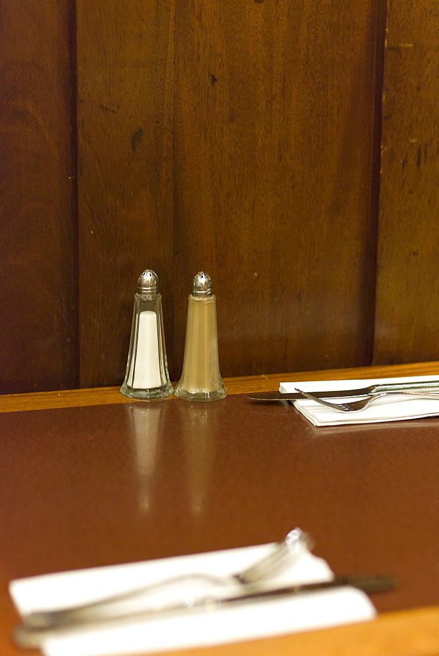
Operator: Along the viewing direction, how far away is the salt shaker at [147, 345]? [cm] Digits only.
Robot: 95.6
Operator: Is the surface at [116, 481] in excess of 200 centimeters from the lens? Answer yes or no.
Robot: No
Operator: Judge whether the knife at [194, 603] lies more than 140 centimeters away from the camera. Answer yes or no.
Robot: No
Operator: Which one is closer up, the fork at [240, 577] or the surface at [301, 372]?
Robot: fork at [240, 577]
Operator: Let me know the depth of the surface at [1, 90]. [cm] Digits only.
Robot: 92.0
